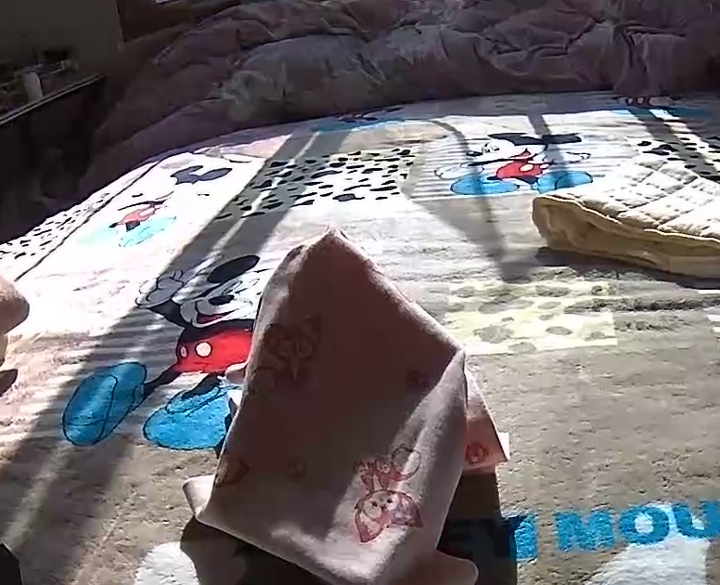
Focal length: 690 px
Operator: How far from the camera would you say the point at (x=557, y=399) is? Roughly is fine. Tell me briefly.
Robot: 18 inches from the camera.
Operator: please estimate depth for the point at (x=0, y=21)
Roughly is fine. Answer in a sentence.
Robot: It's about 78 inches away.
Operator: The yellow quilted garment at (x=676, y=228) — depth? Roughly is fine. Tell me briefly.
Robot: Looks like 24 inches.
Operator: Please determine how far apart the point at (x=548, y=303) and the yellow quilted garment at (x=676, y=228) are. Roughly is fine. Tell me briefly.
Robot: Roughly 6 inches.
